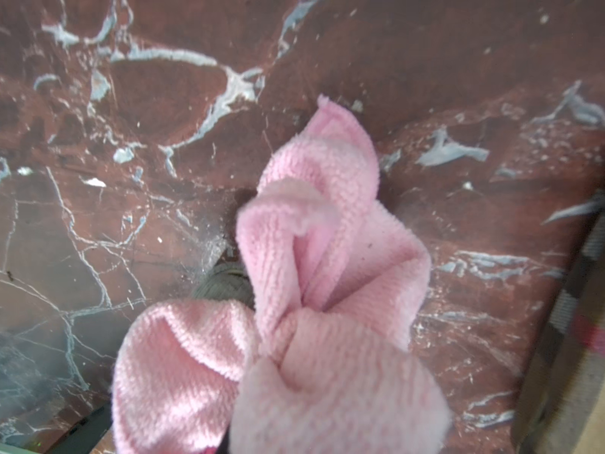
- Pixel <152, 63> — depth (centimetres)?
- about 11.1 centimetres
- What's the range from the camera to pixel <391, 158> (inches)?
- about 4.5 inches
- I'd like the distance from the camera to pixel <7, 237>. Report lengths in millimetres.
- about 162 millimetres
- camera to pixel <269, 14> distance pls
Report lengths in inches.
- about 4.0 inches
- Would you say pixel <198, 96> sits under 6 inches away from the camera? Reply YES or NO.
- YES
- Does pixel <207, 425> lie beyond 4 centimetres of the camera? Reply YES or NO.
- YES
